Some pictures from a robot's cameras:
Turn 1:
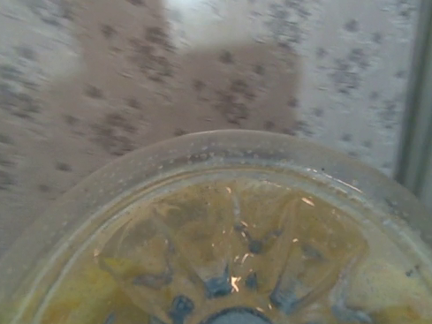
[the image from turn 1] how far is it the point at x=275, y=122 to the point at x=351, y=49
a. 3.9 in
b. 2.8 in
a.
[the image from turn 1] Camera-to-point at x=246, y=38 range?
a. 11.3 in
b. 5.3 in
a.
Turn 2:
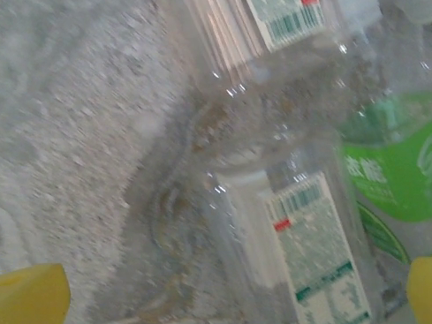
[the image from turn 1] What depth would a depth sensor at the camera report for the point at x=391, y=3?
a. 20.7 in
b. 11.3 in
b.
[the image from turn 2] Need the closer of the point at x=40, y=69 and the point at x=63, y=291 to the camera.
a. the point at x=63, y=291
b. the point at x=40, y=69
a.
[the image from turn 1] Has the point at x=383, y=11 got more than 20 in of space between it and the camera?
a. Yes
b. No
b.
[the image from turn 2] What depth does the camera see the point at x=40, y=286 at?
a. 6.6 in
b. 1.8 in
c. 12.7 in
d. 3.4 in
d.
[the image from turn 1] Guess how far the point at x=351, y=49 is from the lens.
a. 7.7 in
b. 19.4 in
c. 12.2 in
c.
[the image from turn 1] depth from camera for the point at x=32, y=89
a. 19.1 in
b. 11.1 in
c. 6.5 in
b.
